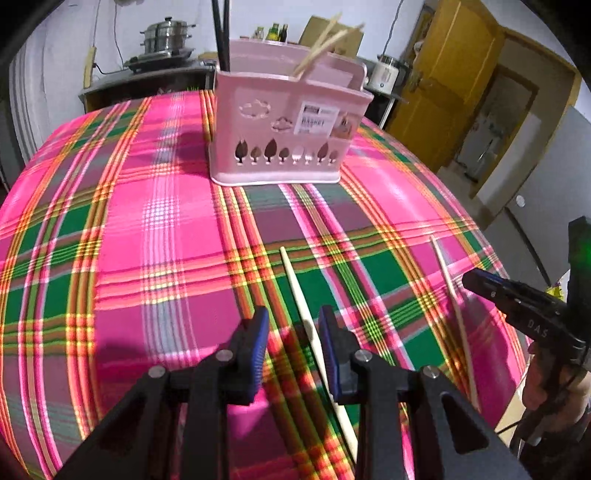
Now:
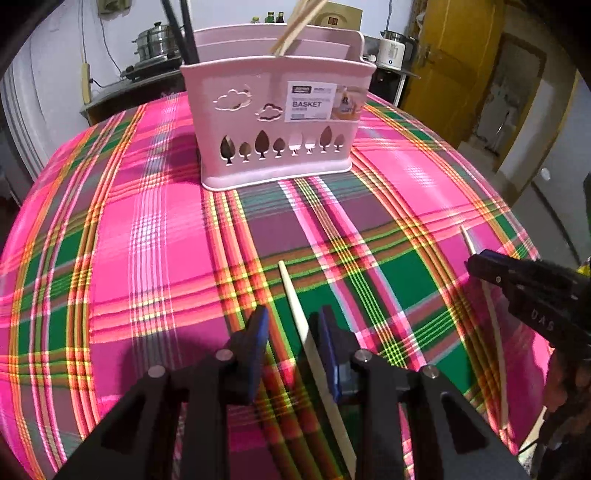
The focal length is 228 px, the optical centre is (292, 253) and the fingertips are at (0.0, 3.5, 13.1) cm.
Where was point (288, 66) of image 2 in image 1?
[305, 89]
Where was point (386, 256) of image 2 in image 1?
[366, 252]
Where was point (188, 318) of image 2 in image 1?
[199, 288]
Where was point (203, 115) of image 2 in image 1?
[228, 118]
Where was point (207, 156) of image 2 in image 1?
[222, 154]
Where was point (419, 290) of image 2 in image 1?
[393, 281]
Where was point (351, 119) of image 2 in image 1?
[346, 139]
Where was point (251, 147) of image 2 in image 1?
[261, 151]
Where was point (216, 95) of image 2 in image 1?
[242, 103]
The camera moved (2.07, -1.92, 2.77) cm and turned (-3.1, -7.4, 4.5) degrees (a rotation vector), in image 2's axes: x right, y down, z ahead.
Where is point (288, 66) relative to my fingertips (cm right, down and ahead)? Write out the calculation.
Same point in image 1: (305, 89)
Lens distortion: large, but it has little effect on this depth
With the camera's turn undone = (305, 89) rotated by (3.1, 7.4, -4.5) degrees = (322, 66)
Parallax in x = 322 - 288 = 34 px
Pixels from centre = 322 - 292 = 30 px
Depth = (focal length × move right - pixels from centre × move ahead) / parallax = (228 × 2.07 - 30 × 2.77) / 34 = (471.96 - 83.1) / 34 = 388.86 / 34 = 11.4 cm
Right of the camera ≈ -0.3 cm
Down from the camera ≈ -12.5 cm
Offset = (right, down, depth) - fingertips = (-0.3, -12.5, 11.4) - (0.0, 3.5, 13.1) = (-0.3, -16.0, -1.7) cm
Between the fingers? no
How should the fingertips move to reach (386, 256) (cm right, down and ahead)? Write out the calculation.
Same point in image 1: (366, 252)
Lens distortion: small
With the camera's turn undone = (366, 252) rotated by (3.1, 7.4, -4.5) degrees = (400, 232)
Parallax in y = 232 - 256 = -24 px
Pixels from centre = 232 - 253 = -21 px
Depth = (focal length × move down - pixels from centre × move ahead) / parallax = (228 × (-1.92) - (-21) × 2.77) / (-24) = (-437.76 - (-58.17)) / (-24) = -379.59 / (-24) = 15.8 cm
Right of the camera ≈ 6.9 cm
Down from the camera ≈ 0.2 cm
Offset = (right, down, depth) - fingertips = (6.9, 0.2, 15.8) - (0.0, 3.5, 13.1) = (6.9, -3.3, 2.7) cm
Between the fingers? no
